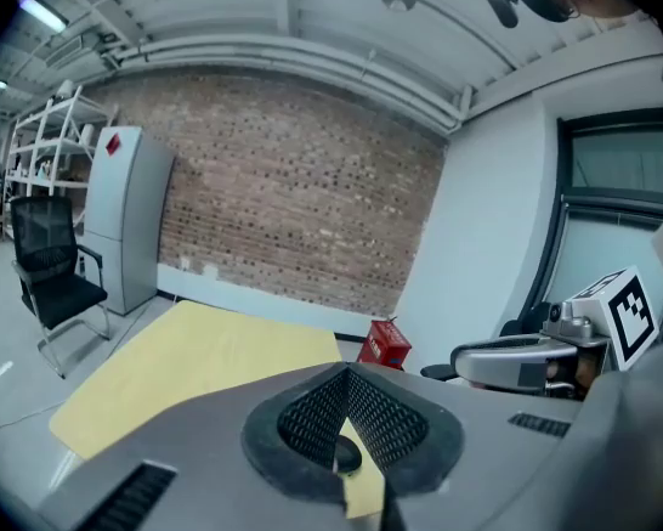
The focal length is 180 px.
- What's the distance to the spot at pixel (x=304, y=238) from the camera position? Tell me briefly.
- About 168 centimetres.
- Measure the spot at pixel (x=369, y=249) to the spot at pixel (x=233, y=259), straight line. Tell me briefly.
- Straight line: 131 centimetres.
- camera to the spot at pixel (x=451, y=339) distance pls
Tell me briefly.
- 113 centimetres or so.
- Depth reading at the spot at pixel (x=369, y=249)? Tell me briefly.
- 179 centimetres.
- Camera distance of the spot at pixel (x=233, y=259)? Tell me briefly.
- It's 164 centimetres away.
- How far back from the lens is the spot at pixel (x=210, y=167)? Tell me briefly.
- Looks like 142 centimetres.
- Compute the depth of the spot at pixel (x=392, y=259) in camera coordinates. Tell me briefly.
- Its depth is about 184 centimetres.
